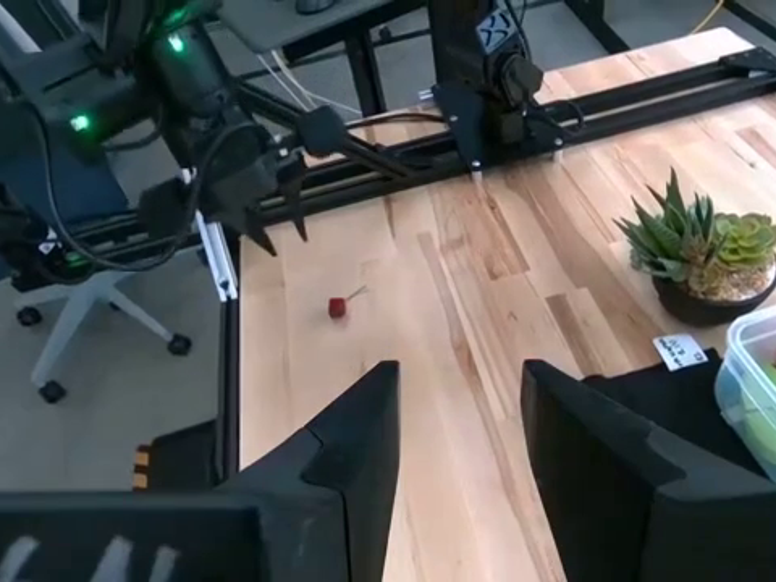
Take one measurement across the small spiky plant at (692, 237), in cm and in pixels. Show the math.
Real size ≈ 12.4 cm
Edge pixels: (635, 209), (767, 274)
Size in pixels = √((767 − 635)² + (274 − 209)²) = 147 px
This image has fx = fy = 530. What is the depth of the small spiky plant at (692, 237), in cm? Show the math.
Distance from the camera = focal length × real size ÷ size in pixels = 530 × 12.4 ÷ 147 = 44.7 cm
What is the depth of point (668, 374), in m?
0.449
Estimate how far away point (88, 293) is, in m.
1.641
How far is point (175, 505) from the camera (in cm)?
3.5
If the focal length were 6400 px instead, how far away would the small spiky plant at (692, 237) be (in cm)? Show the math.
Distance from the camera = focal length × real size ÷ size in pixels = 6400 × 12.4 ÷ 147 = 539.9 cm
